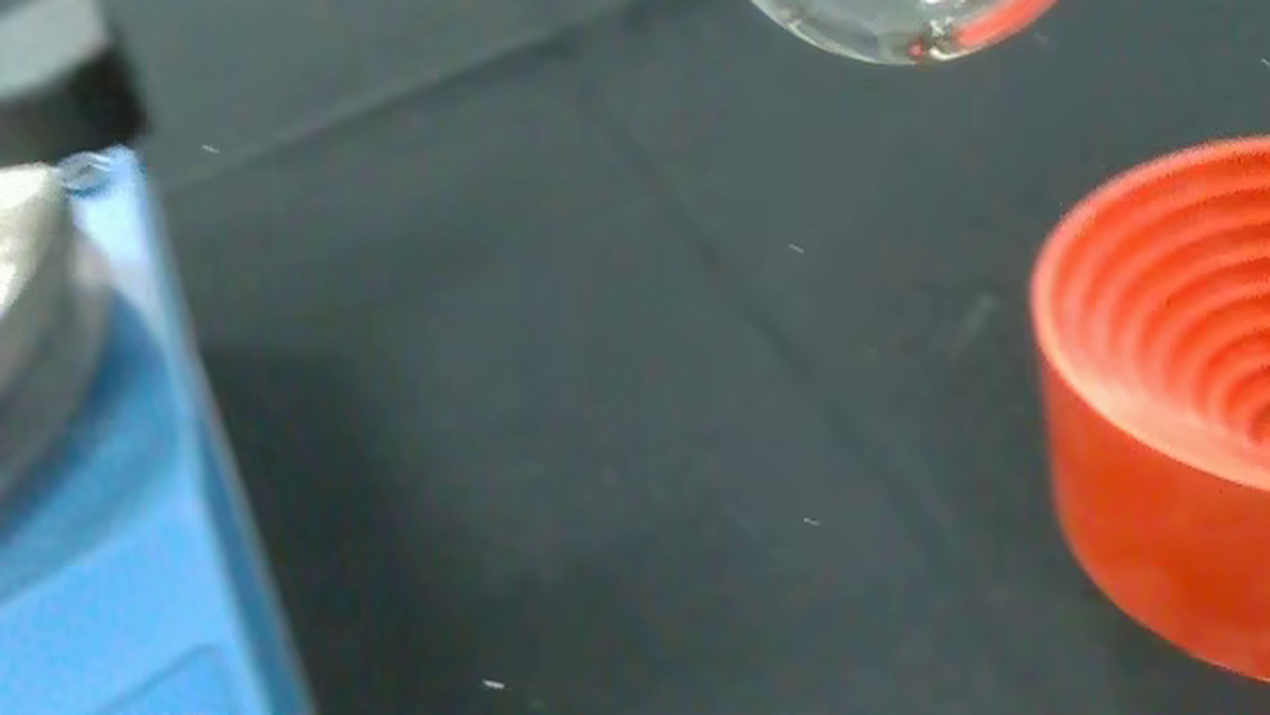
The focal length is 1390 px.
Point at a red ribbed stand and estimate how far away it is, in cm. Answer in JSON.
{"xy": [1246, 304], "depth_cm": 27.3}
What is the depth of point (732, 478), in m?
0.30
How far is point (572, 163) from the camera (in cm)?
41.8
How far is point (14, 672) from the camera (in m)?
0.23
